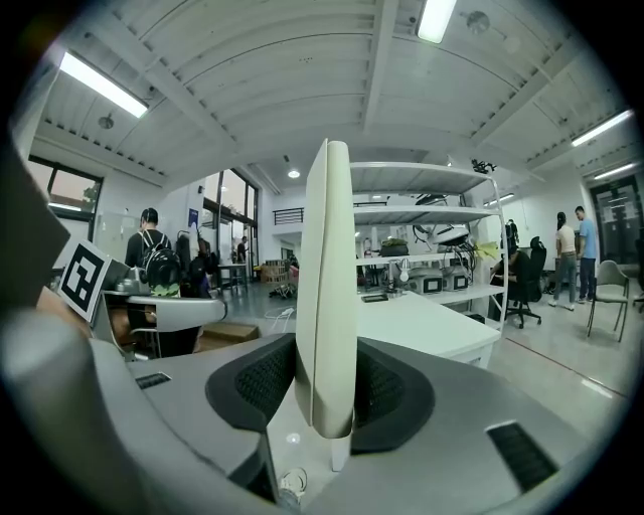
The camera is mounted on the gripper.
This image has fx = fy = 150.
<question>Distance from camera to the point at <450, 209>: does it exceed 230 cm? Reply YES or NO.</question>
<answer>NO</answer>
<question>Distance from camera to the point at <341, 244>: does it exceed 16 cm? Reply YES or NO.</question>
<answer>NO</answer>
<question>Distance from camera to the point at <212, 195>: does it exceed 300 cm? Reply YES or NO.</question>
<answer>YES</answer>
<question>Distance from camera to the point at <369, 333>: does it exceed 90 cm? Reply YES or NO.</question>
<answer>NO</answer>
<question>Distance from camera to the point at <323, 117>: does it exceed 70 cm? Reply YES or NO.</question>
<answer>YES</answer>
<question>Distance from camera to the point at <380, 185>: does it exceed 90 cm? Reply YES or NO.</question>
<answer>YES</answer>
